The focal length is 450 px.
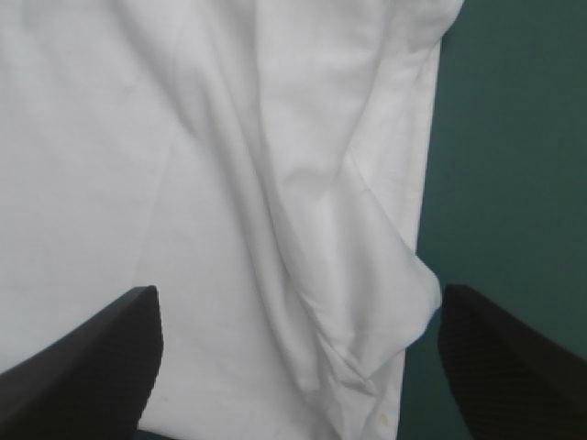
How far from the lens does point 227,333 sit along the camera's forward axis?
247 mm

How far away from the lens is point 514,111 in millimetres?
228

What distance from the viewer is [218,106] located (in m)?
0.245

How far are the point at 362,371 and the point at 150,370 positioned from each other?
0.357 feet

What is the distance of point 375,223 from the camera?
0.217 meters

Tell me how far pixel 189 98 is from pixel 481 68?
0.505 ft

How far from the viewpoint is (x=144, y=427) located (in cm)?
25.1

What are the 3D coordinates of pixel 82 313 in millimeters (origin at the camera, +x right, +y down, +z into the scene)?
(-118, 64, 257)

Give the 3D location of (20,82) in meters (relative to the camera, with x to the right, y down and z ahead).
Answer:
(-0.159, -0.068, 0.268)

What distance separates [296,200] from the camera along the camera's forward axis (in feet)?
0.730

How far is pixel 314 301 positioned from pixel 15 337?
0.181 metres

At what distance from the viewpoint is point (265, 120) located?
0.783 ft

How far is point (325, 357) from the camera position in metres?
0.204

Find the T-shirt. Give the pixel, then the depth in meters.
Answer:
(138, 137), 0.257 meters

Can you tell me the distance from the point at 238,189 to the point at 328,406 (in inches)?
4.51
